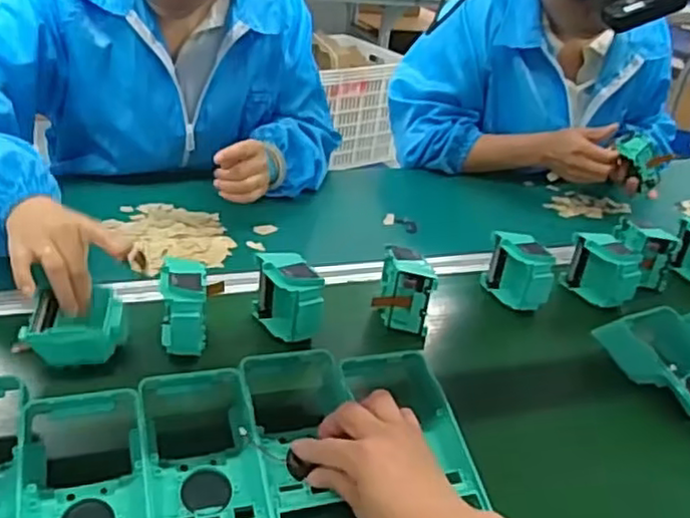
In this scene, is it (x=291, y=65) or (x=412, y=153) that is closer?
(x=291, y=65)

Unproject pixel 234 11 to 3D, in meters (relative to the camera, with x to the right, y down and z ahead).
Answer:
(-0.149, -0.333, 0.906)

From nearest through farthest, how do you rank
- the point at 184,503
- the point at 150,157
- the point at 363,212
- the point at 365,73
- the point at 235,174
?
the point at 184,503 < the point at 235,174 < the point at 150,157 < the point at 363,212 < the point at 365,73

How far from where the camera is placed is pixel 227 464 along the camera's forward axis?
1.633 ft

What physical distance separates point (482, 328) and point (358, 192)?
415 mm

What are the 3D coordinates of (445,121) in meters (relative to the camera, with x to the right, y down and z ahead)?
(0.168, -0.228, 1.123)

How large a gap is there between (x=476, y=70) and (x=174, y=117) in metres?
0.491

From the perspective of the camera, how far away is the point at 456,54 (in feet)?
3.575

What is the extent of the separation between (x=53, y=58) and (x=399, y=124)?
1.843ft

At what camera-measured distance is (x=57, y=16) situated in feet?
2.783

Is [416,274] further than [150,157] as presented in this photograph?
No

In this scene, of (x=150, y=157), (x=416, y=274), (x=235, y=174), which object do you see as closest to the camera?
(x=416, y=274)

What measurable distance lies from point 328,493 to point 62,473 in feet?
0.657

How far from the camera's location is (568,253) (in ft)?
2.830

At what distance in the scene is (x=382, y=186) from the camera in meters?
1.153

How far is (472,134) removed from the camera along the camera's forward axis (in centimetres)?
112.2

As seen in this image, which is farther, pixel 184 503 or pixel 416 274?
pixel 416 274

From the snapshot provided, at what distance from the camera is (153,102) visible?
0.908 metres

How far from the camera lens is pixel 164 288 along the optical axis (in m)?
0.606

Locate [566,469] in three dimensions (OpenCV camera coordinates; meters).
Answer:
(0.186, 0.177, 0.567)

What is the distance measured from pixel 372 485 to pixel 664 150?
3.402 ft

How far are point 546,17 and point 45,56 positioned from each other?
2.444ft

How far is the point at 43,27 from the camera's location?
2.705ft
